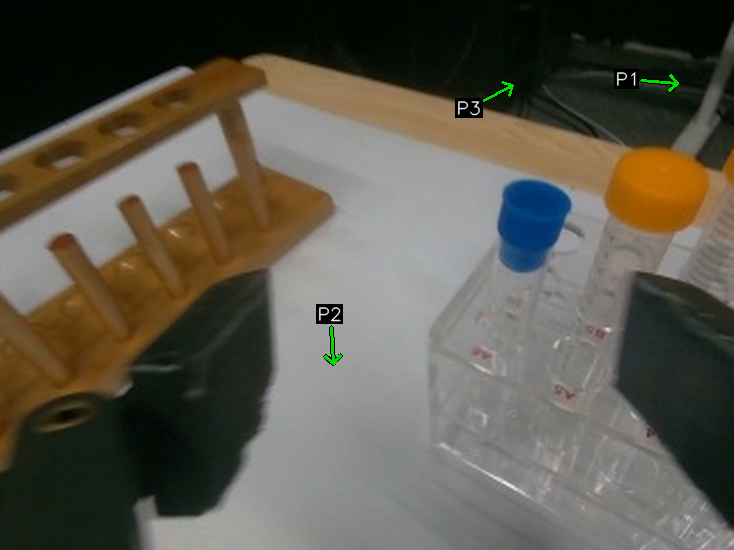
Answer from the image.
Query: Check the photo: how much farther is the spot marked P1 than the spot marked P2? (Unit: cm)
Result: ~139.1 centimeters.
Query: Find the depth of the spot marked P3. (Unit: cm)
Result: ~154.2 centimeters.
